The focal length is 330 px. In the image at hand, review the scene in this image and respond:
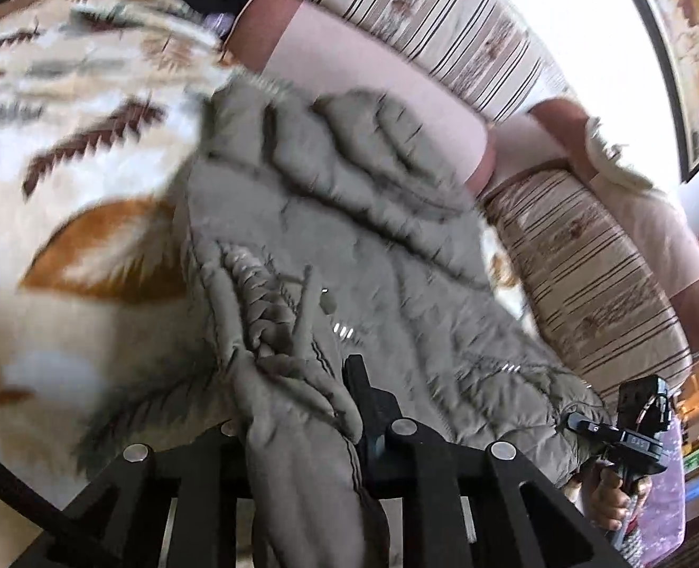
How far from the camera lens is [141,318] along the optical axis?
0.645 ft

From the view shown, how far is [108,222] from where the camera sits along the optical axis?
8.24 inches

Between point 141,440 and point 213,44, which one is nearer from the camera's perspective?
point 141,440

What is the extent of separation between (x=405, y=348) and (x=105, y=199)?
1.020 ft

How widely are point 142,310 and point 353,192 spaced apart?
0.256 meters

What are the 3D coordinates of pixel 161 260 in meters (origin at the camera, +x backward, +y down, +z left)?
(-0.232, -0.019, 0.152)

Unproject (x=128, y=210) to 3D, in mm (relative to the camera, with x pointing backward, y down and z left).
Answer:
(-229, -64, 190)

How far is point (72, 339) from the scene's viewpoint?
0.151 meters

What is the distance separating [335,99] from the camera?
0.391 m

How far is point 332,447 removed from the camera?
7.5 cm

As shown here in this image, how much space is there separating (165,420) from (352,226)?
0.958ft

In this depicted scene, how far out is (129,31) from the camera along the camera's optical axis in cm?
33.3

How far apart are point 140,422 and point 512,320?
1.718 ft

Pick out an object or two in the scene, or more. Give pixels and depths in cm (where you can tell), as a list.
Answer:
- olive-grey quilted jacket (364,255): 36.6 cm
- braided drawcord (264,308)
- leaf-patterned blanket (31,203)

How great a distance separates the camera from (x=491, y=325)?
442 millimetres

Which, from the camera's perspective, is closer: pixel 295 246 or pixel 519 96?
pixel 295 246

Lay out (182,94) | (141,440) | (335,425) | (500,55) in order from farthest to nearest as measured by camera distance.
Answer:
1. (500,55)
2. (182,94)
3. (141,440)
4. (335,425)

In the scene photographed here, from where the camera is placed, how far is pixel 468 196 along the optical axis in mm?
552
